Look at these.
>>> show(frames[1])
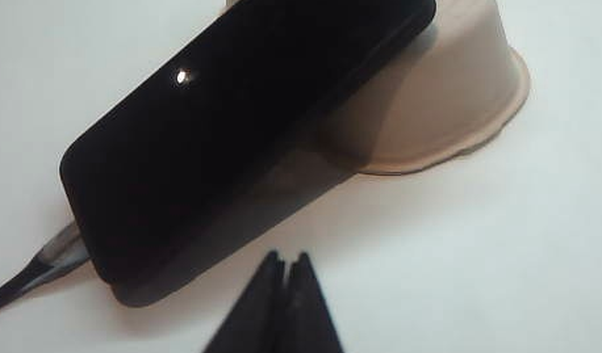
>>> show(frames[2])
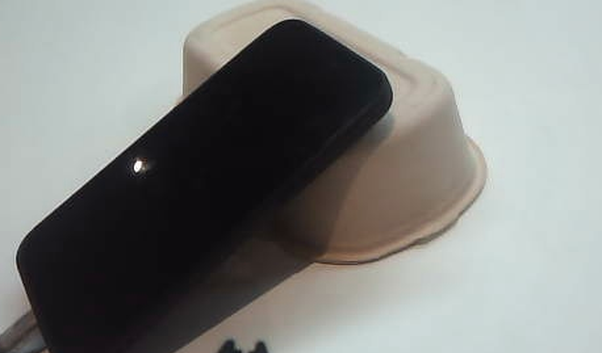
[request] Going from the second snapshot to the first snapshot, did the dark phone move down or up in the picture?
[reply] up
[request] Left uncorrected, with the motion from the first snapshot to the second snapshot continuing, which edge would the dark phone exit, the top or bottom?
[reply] bottom
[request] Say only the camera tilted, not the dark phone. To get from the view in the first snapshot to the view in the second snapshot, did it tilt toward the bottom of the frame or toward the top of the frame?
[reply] toward the top of the frame
